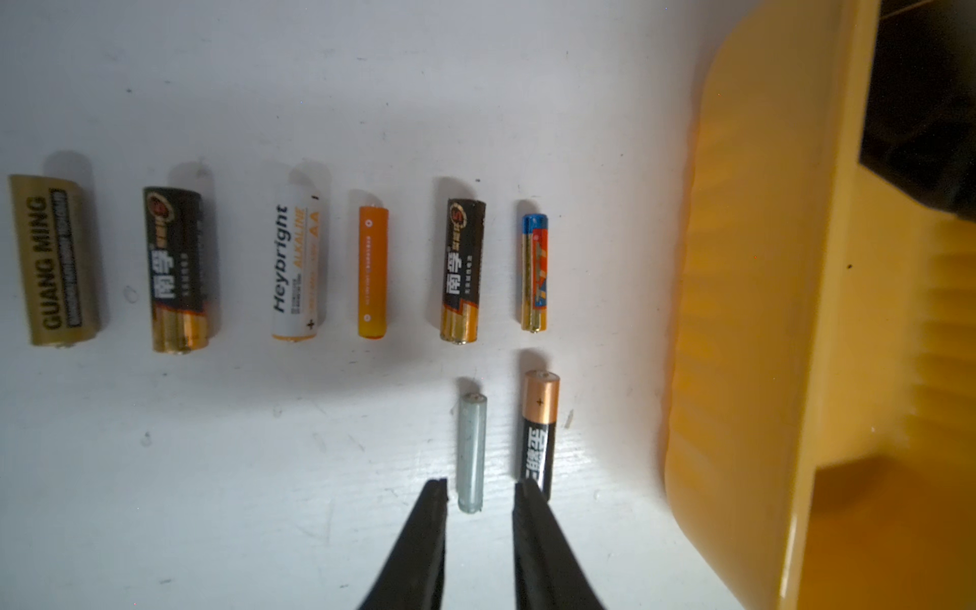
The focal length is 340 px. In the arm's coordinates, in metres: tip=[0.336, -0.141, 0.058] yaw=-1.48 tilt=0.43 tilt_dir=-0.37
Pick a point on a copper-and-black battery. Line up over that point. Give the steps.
Copper-and-black battery: pixel (540, 392)
Where the gripper would land: (464, 430)
Error right in the picture ≈ 0.028 m
Error up in the picture ≈ 0.014 m
Picture right, in the arm's axes = (cos(yaw), sin(yaw)) = (cos(-1.48), sin(-1.48)) = (0.091, -0.996)
Picture up, in the arm's axes = (-sin(yaw), cos(yaw)) = (0.996, 0.091)
Move = error right × picture right + error up × picture up = 0.028 × (0.091, -0.996) + 0.014 × (0.996, 0.091) = (0.016, -0.027) m
New position = tip + move = (0.336, -0.141) + (0.016, -0.027) = (0.352, -0.168) m
Distance to move = √(0.016² + (-0.027)²) = 0.031 m
Lined up already (within 0.02 m)? 0.031 ≥ 0.02, so no
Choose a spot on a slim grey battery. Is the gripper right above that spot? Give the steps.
Slim grey battery: pixel (473, 414)
Where the gripper would land: (464, 430)
Error right in the picture ≈ 0.003 m
Error up in the picture ≈ 0.007 m
Picture right, in the arm's axes = (cos(yaw), sin(yaw)) = (cos(-1.48), sin(-1.48)) = (0.091, -0.996)
Picture up, in the arm's axes = (-sin(yaw), cos(yaw)) = (0.996, 0.091)
Move = error right × picture right + error up × picture up = 0.003 × (0.091, -0.996) + 0.007 × (0.996, 0.091) = (0.007, -0.002) m
New position = tip + move = (0.336, -0.141) + (0.007, -0.002) = (0.343, -0.143) m
Distance to move = √(0.007² + (-0.002)²) = 0.007 m
Lined up (within 0.02 m)? 0.007 < 0.02, so yes
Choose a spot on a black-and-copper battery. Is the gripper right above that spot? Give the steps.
Black-and-copper battery: pixel (174, 217)
Where the gripper would land: (464, 430)
Error right in the picture ≈ -0.091 m
Error up in the picture ≈ 0.074 m
Picture right, in the arm's axes = (cos(yaw), sin(yaw)) = (cos(-1.48), sin(-1.48)) = (0.091, -0.996)
Picture up, in the arm's axes = (-sin(yaw), cos(yaw)) = (0.996, 0.091)
Move = error right × picture right + error up × picture up = -0.091 × (0.091, -0.996) + 0.074 × (0.996, 0.091) = (0.065, 0.097) m
New position = tip + move = (0.336, -0.141) + (0.065, 0.097) = (0.401, -0.044) m
Distance to move = √(0.065² + 0.097²) = 0.117 m
Lined up (within 0.02 m)? 0.117 ≥ 0.02, so no
